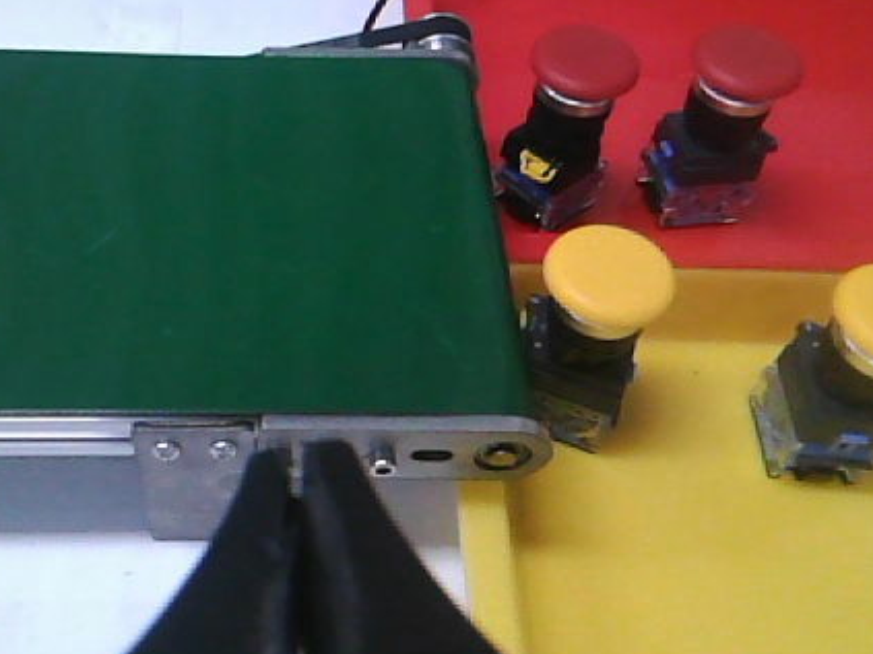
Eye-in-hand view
Input: Which is further off, the yellow cap seen at <613, 281> or the red button seen at <580, 60>?
1) the red button
2) the yellow cap
Output: 1
Input: For a two-finger grasp, how wide is the red button seen at <580, 60>?
1) 4 cm
2) 2 cm
Output: 1
